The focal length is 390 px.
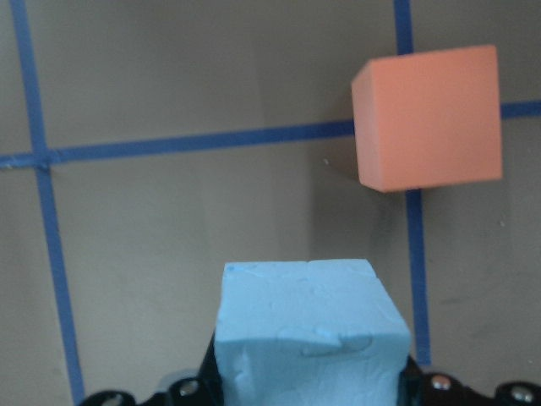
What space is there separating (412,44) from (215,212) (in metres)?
0.16

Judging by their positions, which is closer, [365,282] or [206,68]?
[365,282]

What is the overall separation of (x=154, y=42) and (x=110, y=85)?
0.130ft

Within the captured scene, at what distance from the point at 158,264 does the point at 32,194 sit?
96mm

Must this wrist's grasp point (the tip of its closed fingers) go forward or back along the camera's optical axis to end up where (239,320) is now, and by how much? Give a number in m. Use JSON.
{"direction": "back", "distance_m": 0.036}

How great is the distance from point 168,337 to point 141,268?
2.03 inches

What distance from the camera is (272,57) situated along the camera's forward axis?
0.25 metres

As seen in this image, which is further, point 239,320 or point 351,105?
point 351,105

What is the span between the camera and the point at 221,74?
0.25 metres

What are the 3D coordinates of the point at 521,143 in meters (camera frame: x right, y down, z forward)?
(0.157, -0.038, 0.247)

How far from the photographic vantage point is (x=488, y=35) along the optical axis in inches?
9.46

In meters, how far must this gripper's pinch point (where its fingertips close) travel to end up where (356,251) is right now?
0.11

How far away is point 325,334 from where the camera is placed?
11.9cm

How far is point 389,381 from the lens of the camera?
120 mm

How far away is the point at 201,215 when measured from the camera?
260 mm

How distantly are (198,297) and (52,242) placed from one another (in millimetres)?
105

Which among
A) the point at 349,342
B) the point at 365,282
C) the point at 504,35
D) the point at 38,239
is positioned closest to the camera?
the point at 349,342

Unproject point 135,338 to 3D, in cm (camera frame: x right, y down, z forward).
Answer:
(-9.4, 9.4, 27.2)

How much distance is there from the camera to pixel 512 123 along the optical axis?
246 millimetres

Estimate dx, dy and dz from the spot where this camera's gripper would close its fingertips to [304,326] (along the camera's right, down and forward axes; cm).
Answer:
(-0.2, -1.9, -3.9)

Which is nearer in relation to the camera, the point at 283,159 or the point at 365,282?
the point at 365,282

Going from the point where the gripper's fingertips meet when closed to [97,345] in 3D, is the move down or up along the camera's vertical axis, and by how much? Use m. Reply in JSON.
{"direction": "down", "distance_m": 0.042}

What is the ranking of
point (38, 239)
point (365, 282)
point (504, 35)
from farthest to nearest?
1. point (38, 239)
2. point (504, 35)
3. point (365, 282)

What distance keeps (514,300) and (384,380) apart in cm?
18.7

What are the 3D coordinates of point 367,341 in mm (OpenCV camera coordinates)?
(29, 42, 118)

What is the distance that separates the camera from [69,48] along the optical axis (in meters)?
0.25

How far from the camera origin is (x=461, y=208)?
0.25 metres
